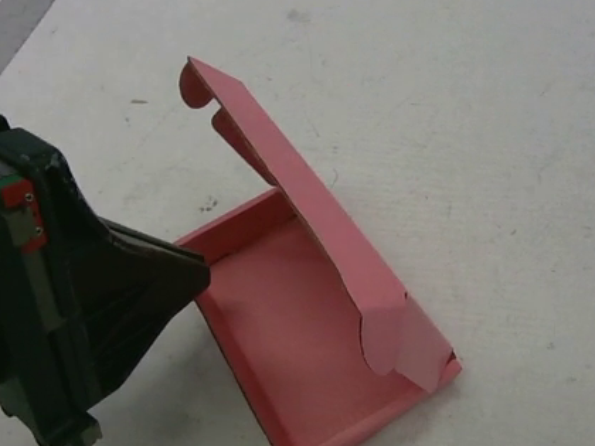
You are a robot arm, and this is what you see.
Q1. farther from camera: the spot at 27,349 than the spot at 587,4? Answer in JSON.
A1. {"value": false}

Q2. What's the camera depth reading for the spot at 180,382? (in millimetres) Answer in JSON.
A2. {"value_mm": 268}

Q3. Which is the closer of the two, the spot at 233,230 or the spot at 143,152? Answer in JSON.
A3. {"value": "spot at 233,230"}

